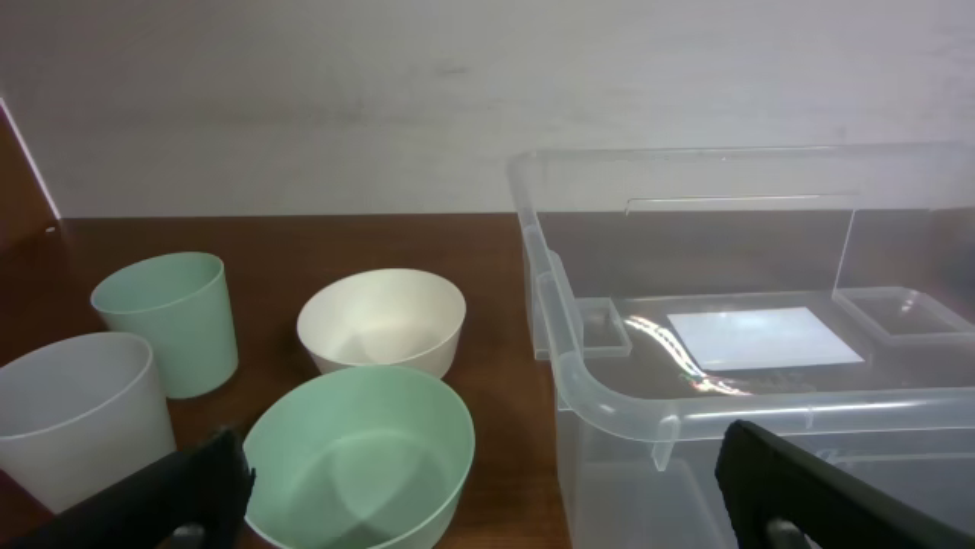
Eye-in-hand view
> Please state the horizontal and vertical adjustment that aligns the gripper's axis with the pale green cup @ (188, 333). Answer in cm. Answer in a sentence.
In gripper coordinates, pointing the fingers straight at the pale green cup @ (188, 333) calls for a shift of 19.5 cm left and 10.1 cm down.
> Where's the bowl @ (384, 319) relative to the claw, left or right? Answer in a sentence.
Relative to the gripper, the bowl @ (384, 319) is on the left.
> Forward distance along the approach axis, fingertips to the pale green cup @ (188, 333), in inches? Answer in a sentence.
Counting only the direction the gripper points, the pale green cup @ (188, 333) is ahead of the jaw tips by 7.8 in.
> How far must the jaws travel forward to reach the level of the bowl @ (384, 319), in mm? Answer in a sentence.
The bowl @ (384, 319) lies ahead of the gripper tips, along the gripper axis, by 276 mm.
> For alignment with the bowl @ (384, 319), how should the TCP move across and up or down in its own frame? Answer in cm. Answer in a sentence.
To center the bowl @ (384, 319) on the tool axis, the gripper moves 8.6 cm left and 13.8 cm down.
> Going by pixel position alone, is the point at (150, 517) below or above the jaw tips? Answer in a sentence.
In the photo, the point at (150, 517) is below the jaw tips.
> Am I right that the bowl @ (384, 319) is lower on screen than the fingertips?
No.
